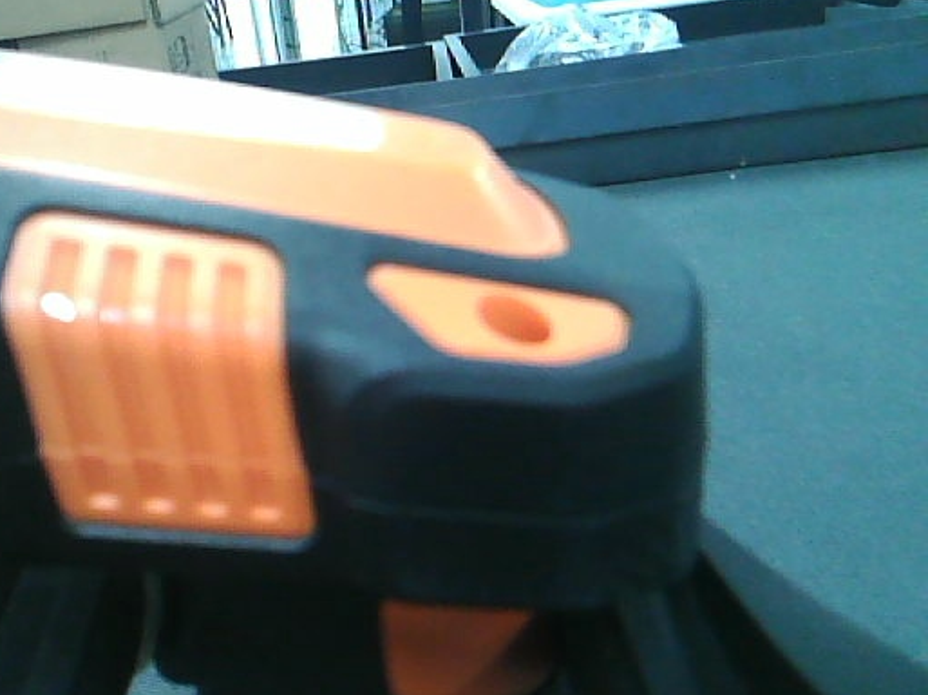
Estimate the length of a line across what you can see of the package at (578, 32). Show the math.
Actual size ~ 24.8 cm
Edges: (512, 42), (670, 19)
Size in pixels = sqrt((670 - 512)**2 + (42 - 19)**2) = 160 px
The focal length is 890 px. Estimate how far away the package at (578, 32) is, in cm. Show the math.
Depth = focal length * actual size / size in pixels = 890 * 24.8 / 160 = 137.9 cm
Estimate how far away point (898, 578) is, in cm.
30.4
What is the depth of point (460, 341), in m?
0.063
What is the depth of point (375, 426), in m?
0.062
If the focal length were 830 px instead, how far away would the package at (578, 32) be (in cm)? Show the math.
Depth = focal length * actual size / size in pixels = 830 * 24.8 / 160 = 128.7 cm
